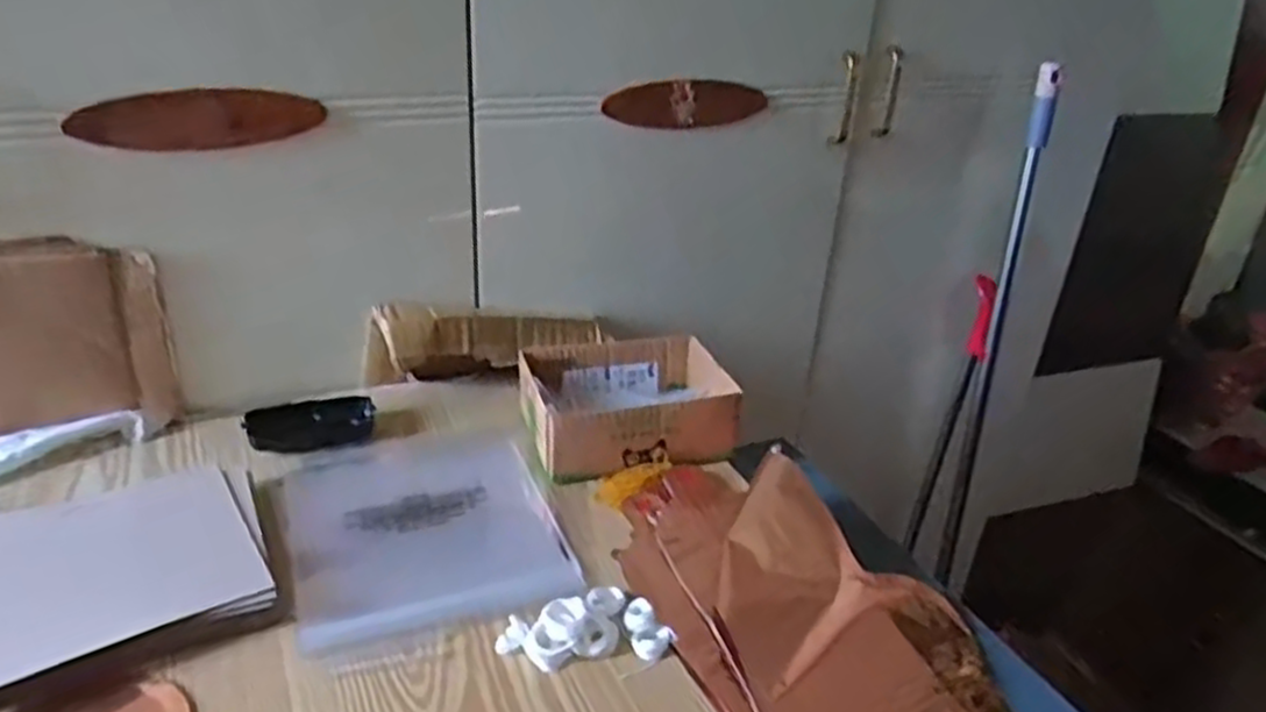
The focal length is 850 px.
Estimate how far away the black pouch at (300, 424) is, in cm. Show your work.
Opposite edges: (245, 434), (375, 414)
Actual span ≈ 12.3 cm
Apparent span = sqrt((375 - 245)^2 + (434 - 414)^2) = 132 px
Distance from the camera = focal length * actual span / apparent span = 850 * 12.3 / 132 = 79.2 cm
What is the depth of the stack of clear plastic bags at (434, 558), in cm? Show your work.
Opposite edges: (290, 571), (554, 512)
Actual span ≈ 21.4 cm
Apparent span = sqrt((554 - 290)^2 + (571 - 512)^2) = 271 px
Distance from the camera = focal length * actual span / apparent span = 850 * 21.4 / 271 = 67.1 cm
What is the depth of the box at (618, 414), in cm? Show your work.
Opposite edges: (520, 410), (742, 392)
Actual span ≈ 20.9 cm
Apparent span = sqrt((742 - 520)^2 + (410 - 392)^2) = 223 px
Distance from the camera = focal length * actual span / apparent span = 850 * 20.9 / 223 = 79.7 cm
